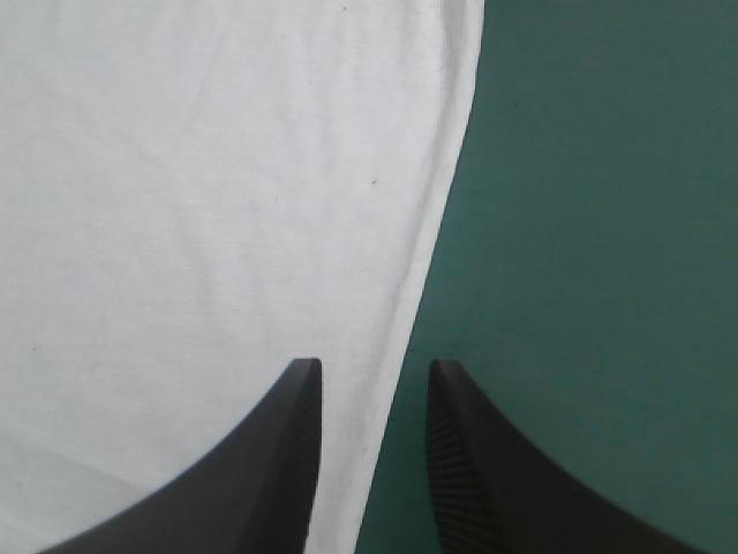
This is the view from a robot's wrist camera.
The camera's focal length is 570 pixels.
In this image, which is closer: point x=103, y=31 or point x=465, y=349?
point x=465, y=349

How far is point x=465, y=349 away from point x=392, y=111? Measure in m.
0.128

How far apart are point x=92, y=182 and point x=100, y=463 in real space, point to point? Measure in m.
0.146

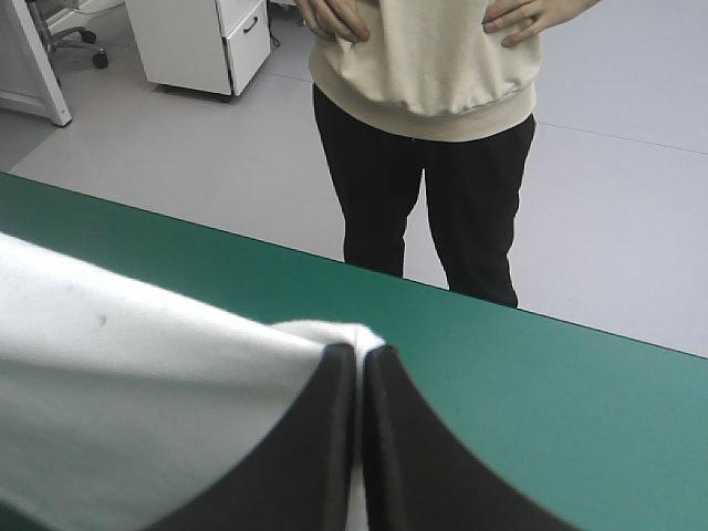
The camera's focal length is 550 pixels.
In this image, which is closer: point x=556, y=201 or point x=257, y=153?
point x=556, y=201

How far is point x=343, y=71 away from point x=556, y=201? Measure in m.
1.258

How far apart are point x=257, y=153 and point x=656, y=44 in real space, point to point? Measure in m.
1.921

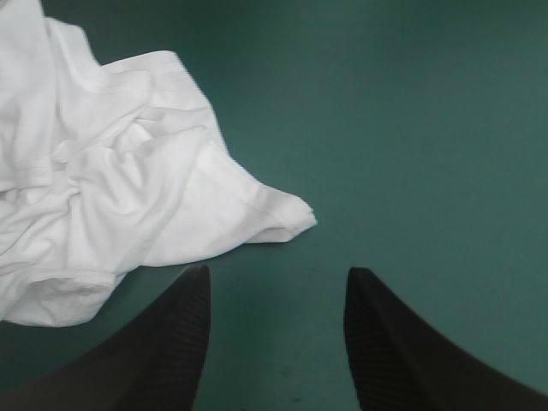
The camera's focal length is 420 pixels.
How far is point x=479, y=336 away from point x=35, y=119? Measure in m.
0.425

How far apart are point x=501, y=259 and point x=434, y=201 in real space, point to point? Measure in m.
0.077

